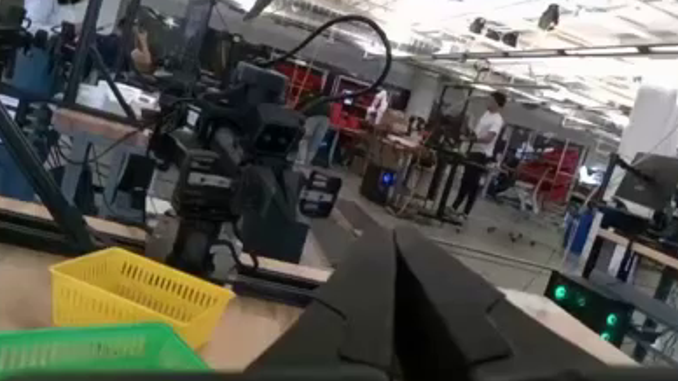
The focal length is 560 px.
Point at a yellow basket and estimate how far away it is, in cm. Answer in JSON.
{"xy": [144, 280], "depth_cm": 62.6}
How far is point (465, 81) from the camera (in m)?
4.909
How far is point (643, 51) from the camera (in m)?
4.368
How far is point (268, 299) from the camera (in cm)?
77.9
